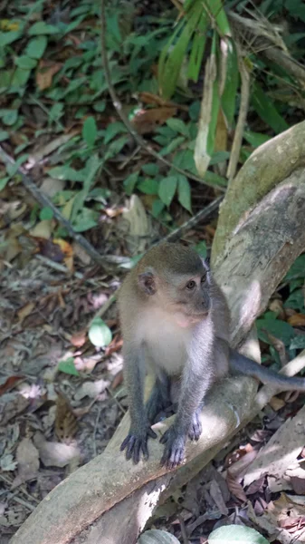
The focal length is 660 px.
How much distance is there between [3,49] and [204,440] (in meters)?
5.57

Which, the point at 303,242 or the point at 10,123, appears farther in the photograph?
the point at 10,123

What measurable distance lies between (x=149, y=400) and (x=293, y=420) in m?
0.90

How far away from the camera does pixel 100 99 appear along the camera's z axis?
6750 mm

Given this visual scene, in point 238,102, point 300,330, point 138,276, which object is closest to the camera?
point 138,276

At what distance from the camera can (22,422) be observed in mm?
4605

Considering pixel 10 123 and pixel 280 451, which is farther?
pixel 10 123

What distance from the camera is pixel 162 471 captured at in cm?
307

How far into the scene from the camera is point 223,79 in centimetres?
464

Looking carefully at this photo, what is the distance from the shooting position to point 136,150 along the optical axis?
6.28 metres

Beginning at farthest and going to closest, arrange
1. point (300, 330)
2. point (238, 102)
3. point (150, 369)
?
point (238, 102) → point (300, 330) → point (150, 369)

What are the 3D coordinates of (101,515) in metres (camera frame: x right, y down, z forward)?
(-0.22, 1.07, 2.89)

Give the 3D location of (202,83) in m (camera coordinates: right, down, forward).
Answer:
(0.49, -1.83, 6.40)

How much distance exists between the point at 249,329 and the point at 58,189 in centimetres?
299

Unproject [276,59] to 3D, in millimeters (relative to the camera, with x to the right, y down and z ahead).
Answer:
(962, -1647, 5094)

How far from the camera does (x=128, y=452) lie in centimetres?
302

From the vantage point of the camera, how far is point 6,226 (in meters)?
6.31

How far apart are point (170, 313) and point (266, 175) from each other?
1.49m

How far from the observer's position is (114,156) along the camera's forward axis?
6246 millimetres

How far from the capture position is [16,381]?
4.91 m

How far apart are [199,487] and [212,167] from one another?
9.61 feet

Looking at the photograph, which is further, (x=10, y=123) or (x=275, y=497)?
(x=10, y=123)

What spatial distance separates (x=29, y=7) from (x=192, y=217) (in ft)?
12.2
